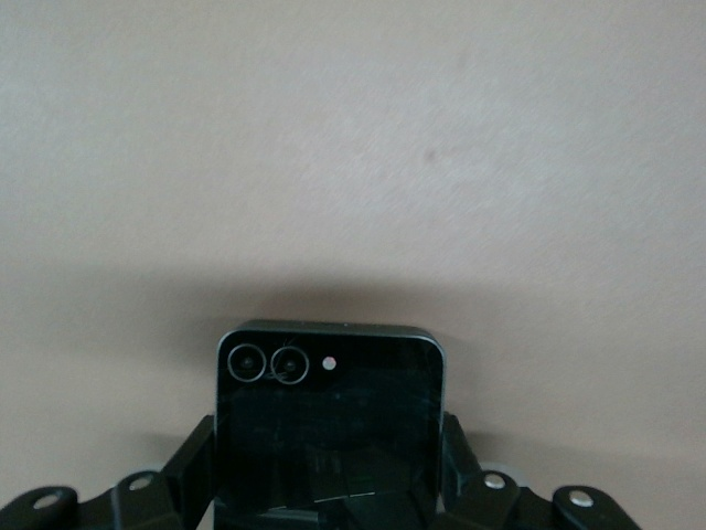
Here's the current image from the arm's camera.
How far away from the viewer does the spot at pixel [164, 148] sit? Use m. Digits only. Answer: 0.144
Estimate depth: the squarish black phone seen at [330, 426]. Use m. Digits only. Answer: 0.131
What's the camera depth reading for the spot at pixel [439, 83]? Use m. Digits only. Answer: 0.139
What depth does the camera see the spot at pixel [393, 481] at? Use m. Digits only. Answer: 0.132
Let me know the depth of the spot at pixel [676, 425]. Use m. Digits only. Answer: 0.146
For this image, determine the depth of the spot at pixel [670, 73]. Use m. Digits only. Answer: 0.136
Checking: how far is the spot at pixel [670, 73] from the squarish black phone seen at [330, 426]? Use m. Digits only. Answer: 0.156
